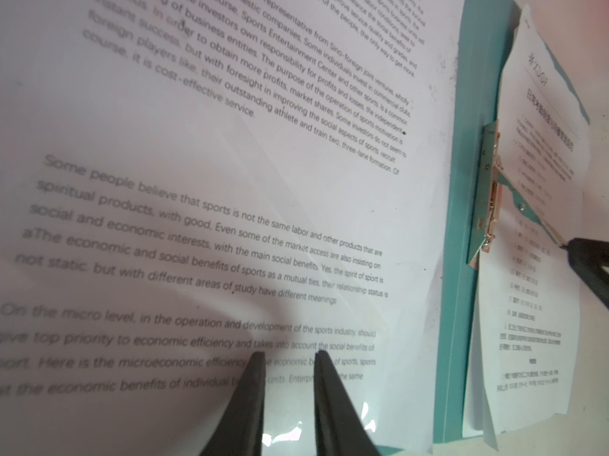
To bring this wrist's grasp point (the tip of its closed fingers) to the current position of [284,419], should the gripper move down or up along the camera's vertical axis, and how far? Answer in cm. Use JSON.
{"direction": "down", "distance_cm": 2.6}

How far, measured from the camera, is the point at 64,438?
0.228 ft

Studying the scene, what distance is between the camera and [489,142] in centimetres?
19.2

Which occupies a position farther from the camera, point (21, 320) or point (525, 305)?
point (525, 305)

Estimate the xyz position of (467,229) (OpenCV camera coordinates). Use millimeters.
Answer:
(109, 1, 183)

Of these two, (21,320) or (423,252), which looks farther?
(423,252)

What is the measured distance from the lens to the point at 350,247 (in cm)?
12.6

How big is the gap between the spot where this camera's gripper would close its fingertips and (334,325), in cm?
3.6

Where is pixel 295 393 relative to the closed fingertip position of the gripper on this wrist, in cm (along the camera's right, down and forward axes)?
(0.4, 1.7, 1.7)

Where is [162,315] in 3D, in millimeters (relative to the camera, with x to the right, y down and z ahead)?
(-48, 27, 83)

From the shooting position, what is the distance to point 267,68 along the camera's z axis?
102 millimetres

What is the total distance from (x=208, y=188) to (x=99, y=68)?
4.6cm

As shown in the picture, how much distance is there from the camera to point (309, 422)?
4.56 inches

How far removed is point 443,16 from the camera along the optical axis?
16.7 centimetres

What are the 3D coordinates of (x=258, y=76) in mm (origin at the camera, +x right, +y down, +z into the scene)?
(-19, -57, 100)

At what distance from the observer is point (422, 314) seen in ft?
0.512

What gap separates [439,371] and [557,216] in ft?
0.710

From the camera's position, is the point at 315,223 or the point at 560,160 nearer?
the point at 315,223

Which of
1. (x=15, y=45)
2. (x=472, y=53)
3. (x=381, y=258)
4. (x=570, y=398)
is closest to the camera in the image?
(x=15, y=45)

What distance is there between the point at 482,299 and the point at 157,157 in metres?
0.214

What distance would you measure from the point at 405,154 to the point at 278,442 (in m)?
0.145

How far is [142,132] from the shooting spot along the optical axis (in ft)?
0.258

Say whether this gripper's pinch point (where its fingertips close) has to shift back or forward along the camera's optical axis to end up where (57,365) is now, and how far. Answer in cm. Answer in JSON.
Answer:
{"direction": "back", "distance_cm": 2.6}

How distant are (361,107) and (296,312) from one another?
9.8 centimetres

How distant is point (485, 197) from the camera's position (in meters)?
0.185

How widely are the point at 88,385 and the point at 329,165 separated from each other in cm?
11.4

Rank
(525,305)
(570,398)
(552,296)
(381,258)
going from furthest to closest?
1. (570,398)
2. (552,296)
3. (525,305)
4. (381,258)
